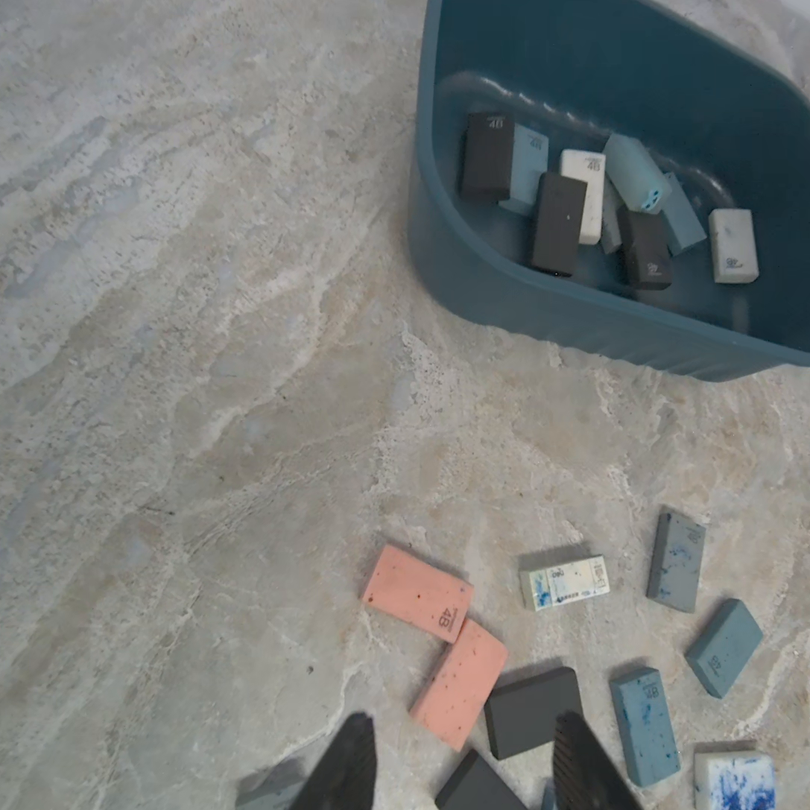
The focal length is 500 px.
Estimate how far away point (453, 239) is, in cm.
18.9
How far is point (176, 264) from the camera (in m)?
0.210
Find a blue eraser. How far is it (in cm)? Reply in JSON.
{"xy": [638, 695], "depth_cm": 24.0}
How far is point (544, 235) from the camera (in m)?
0.261
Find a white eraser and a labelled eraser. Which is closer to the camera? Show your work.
White eraser: at (733, 239), depth ≈ 31.9 cm
Labelled eraser: at (723, 649), depth ≈ 26.3 cm
Compare the depths: 26.3 < 31.9
Closer: labelled eraser
